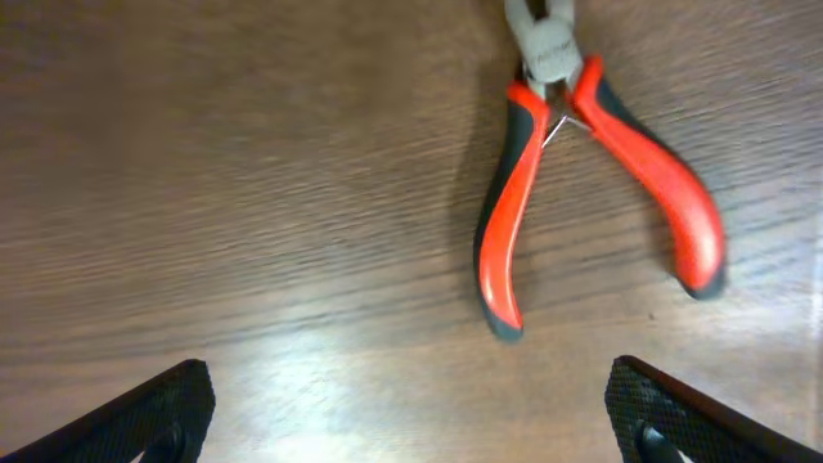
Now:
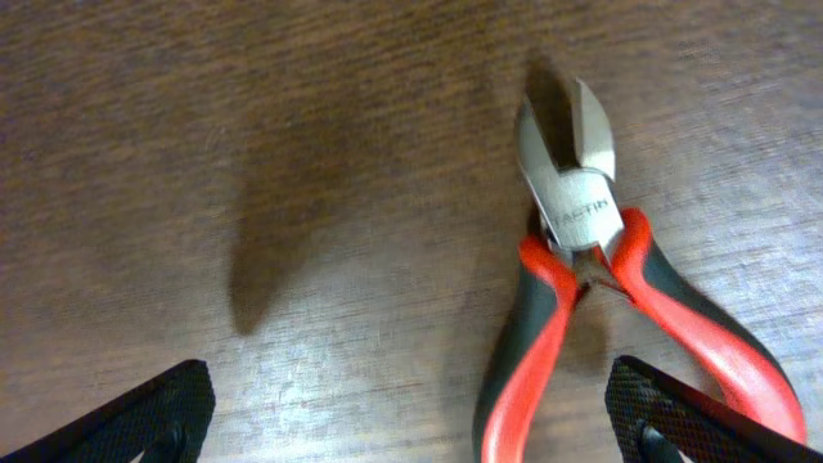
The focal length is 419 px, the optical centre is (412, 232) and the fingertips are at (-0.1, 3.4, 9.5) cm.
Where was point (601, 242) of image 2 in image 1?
[565, 77]
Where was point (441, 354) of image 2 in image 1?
[447, 194]
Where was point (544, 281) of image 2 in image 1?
[525, 109]
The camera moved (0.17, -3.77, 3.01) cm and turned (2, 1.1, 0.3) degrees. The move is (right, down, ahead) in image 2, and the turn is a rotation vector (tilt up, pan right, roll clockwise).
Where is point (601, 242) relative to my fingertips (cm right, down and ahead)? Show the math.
Match in image 1: (565, 77)
Lens distortion: small
Without the rotation = (565, 77) rotated by (-2, -1.1, -0.3) degrees = (553, 94)
Shift in y = 94 − 242 = -148 px
Pixels from centre = 94 − 232 = -138 px
Depth = (focal length × move down − pixels from centre × move ahead) ÷ shift = (419 × (-3.77) − (-138) × 3.01) ÷ (-148) = (-1579.63 − (-415.38)) ÷ (-148) = -1164.25 ÷ (-148) = 7.9 cm
Right of the camera = (x − centre x) × depth ÷ focal length = (601 − 412) × 7.9 ÷ 419 = 3.6 cm
Down from the camera = (y − centre y) × depth ÷ focal length = (242 − 232) × 7.9 ÷ 419 = 0.2 cm
Offset = (right, down, depth) − fingertips = (3.6, 0.2, 7.9) − (-0.1, 3.4, 9.5) = (3.7, -3.2, -1.6) cm
Is that point where the fingertips would close? no
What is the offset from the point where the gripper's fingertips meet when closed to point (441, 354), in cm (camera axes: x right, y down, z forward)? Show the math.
Match in image 1: (447, 194)
Lens distortion: small
Without the rotation = (447, 194) rotated by (-2, -1.1, -0.3) degrees = (439, 209)
Shift in y = 209 − 354 = -145 px
Pixels from centre = 209 − 232 = -23 px
Depth = (focal length × move down − pixels from centre × move ahead) ÷ shift = (419 × (-3.77) − (-23) × 3.01) ÷ (-145) = (-1579.63 − (-69.23)) ÷ (-145) = -1510.4 ÷ (-145) = 10.4 cm
Right of the camera = (x − centre x) × depth ÷ focal length = (441 − 412) × 10.4 ÷ 419 = 0.7 cm
Down from the camera = (y − centre y) × depth ÷ focal length = (354 − 232) × 10.4 ÷ 419 = 3.0 cm
Offset = (right, down, depth) − fingertips = (0.7, 3.0, 10.4) − (-0.1, 3.4, 9.5) = (0.8, -0.4, 0.9) cm
Is that point where the fingertips would close? maybe
